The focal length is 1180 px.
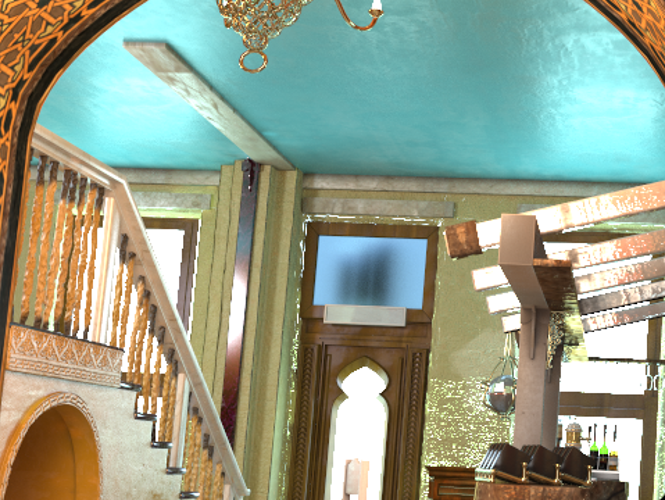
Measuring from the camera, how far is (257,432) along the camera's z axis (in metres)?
12.8

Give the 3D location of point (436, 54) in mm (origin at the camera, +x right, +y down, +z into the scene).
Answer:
(794, -1500, 9228)

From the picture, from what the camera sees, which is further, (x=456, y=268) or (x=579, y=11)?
(x=456, y=268)

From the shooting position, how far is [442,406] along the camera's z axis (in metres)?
12.7

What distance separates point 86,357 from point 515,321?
3.64 metres

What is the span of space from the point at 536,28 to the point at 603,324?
11.2 ft

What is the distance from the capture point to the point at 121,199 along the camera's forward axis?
8247 mm

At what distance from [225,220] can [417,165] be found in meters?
2.21

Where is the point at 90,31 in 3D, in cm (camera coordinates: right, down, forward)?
(-131, -118, 686)

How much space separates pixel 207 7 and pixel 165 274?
5572 millimetres

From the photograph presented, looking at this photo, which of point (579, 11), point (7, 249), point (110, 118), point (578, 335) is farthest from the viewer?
point (110, 118)

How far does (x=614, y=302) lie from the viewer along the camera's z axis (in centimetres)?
952

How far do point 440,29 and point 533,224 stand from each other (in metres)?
3.17

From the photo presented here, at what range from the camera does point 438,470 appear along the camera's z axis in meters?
12.0

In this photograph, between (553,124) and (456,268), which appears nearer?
(553,124)

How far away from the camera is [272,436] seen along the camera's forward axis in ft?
41.9

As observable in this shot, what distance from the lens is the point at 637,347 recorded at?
40.9 feet

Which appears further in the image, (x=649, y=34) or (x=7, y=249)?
(x=7, y=249)

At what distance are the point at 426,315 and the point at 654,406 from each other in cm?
270

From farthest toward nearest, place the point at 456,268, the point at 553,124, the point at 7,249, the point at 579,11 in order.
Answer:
1. the point at 456,268
2. the point at 553,124
3. the point at 579,11
4. the point at 7,249

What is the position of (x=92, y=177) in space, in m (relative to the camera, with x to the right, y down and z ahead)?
(-1.48, -0.45, 7.83)

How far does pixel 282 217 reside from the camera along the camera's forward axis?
43.3 ft

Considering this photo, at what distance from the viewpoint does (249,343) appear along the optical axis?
12778mm
